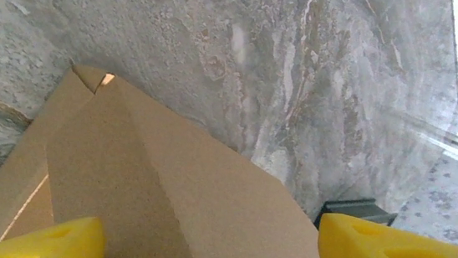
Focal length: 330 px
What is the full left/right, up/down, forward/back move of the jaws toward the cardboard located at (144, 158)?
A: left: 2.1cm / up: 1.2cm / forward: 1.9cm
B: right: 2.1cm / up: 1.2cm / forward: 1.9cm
A
